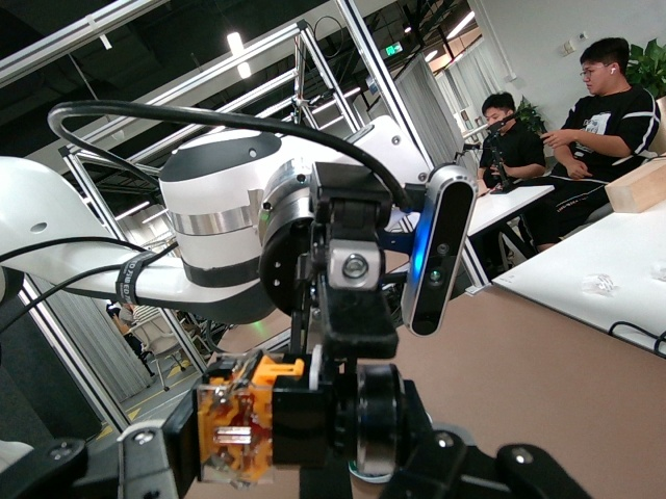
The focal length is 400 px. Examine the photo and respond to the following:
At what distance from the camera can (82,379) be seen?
1.212m

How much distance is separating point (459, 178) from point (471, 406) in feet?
2.330

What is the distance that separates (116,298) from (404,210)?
316mm

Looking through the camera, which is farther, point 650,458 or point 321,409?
point 650,458

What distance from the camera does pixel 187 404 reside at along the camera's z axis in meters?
0.132

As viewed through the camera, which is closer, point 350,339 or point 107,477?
point 107,477

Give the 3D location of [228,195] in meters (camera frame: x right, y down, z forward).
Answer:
(-0.076, -0.039, 0.286)

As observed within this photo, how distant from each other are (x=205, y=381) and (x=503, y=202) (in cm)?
225.7

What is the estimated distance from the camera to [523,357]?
2.731ft

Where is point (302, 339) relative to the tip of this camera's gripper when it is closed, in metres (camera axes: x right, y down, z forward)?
(-0.008, -0.009, 0.069)

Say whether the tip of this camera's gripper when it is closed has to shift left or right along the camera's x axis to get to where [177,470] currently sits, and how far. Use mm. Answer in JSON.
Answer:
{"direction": "left", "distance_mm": 35}

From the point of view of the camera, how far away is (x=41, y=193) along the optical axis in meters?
0.379

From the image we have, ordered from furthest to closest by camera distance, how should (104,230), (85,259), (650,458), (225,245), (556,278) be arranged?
(556,278) → (650,458) → (104,230) → (85,259) → (225,245)

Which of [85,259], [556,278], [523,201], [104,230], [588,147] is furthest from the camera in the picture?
[588,147]

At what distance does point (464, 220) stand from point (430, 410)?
0.735m

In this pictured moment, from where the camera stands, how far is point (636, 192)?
3.825 feet

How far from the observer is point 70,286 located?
37.7 cm

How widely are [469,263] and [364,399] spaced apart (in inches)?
46.15

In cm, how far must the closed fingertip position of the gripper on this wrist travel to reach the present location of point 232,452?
4.6

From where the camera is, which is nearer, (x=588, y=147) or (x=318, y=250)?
(x=318, y=250)

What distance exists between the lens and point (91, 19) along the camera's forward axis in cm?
103.5

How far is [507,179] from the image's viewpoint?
90.79 inches

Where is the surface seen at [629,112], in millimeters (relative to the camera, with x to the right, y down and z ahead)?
(1552, -733, 2109)

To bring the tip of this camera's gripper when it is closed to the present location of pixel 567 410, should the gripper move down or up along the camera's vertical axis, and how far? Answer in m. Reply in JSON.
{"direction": "down", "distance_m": 0.201}

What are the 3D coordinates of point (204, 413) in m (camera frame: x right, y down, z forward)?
(-0.040, 0.050, 0.123)

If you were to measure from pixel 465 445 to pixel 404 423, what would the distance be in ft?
0.068

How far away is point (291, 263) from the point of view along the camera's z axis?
235 mm
